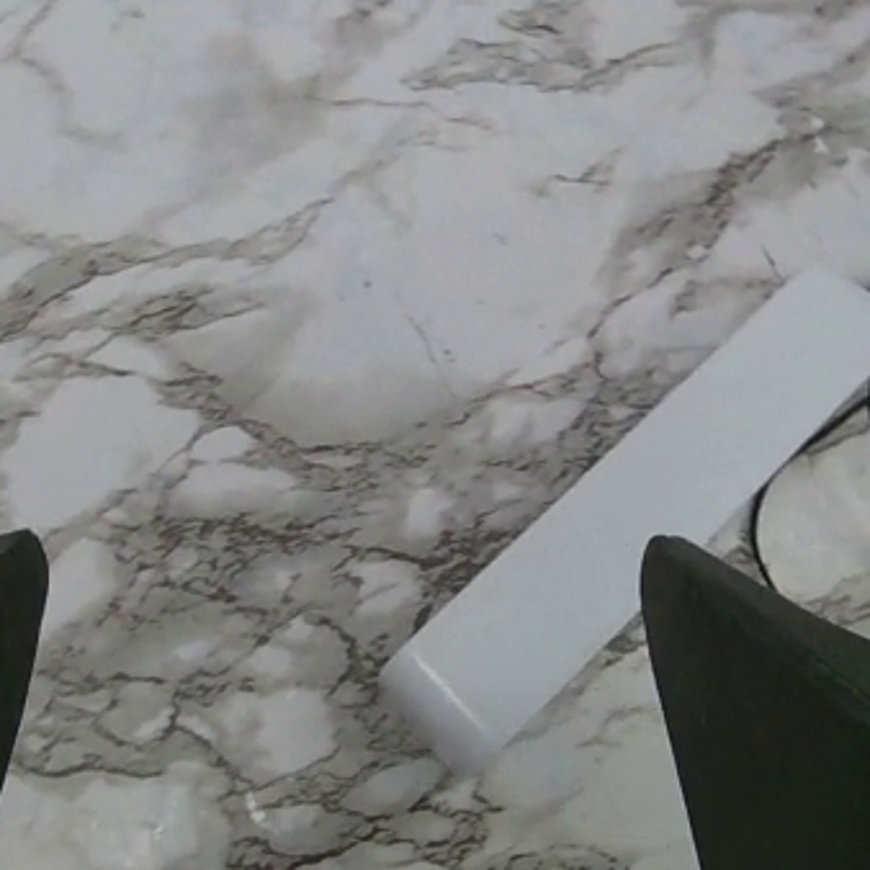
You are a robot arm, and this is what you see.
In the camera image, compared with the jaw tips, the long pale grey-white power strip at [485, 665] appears lower.
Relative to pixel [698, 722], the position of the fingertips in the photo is higher.
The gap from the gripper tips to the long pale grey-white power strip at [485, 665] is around 8 centimetres.
